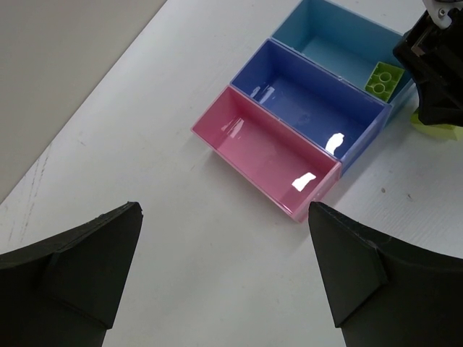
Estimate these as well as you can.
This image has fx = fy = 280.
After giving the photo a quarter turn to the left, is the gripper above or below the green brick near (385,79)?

below

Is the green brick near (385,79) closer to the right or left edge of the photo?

right

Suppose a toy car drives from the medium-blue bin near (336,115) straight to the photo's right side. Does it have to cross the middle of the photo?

no

